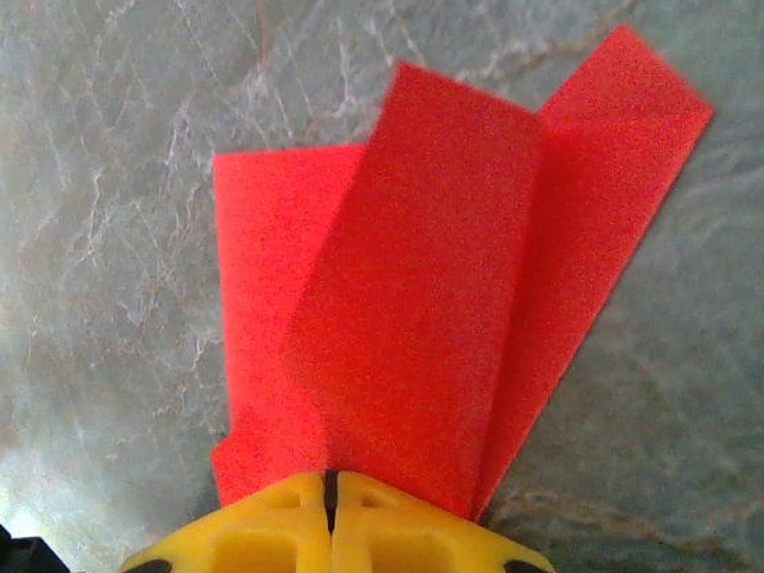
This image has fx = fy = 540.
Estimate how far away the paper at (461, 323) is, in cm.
7.2
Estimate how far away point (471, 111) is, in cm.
6.3
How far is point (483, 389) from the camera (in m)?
0.07
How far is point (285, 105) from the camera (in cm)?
8.9
